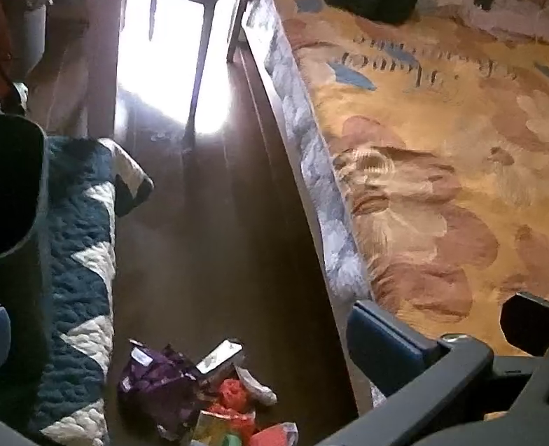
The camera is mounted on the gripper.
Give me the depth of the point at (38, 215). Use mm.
About 454 mm.

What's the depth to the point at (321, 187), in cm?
115.7 cm from the camera.

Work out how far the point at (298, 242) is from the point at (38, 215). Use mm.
They're about 1037 mm apart.

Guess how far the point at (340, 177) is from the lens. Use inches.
The depth is 42.6 in.

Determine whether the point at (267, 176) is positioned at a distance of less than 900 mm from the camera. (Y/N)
N

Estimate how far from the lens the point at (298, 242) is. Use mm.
The depth is 1449 mm.

